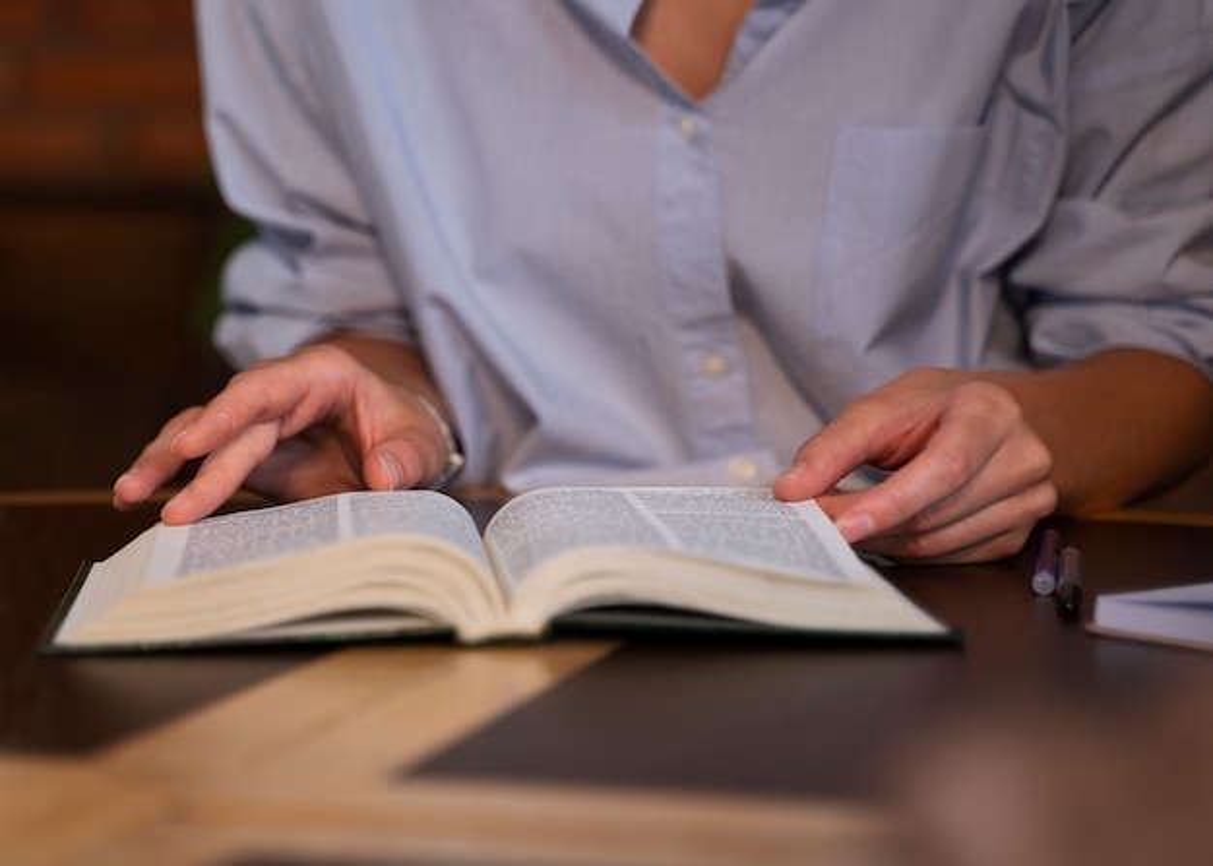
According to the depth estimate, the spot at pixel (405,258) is 1.44m from the camera.
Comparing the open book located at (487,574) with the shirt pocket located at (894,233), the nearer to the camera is the open book.
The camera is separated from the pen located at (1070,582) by 1.03m.
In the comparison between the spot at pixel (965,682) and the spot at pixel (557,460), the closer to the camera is the spot at pixel (965,682).
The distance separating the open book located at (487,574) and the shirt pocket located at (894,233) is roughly 0.51m.
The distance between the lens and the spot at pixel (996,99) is 1.42m.
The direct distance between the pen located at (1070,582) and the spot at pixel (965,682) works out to 0.12m.
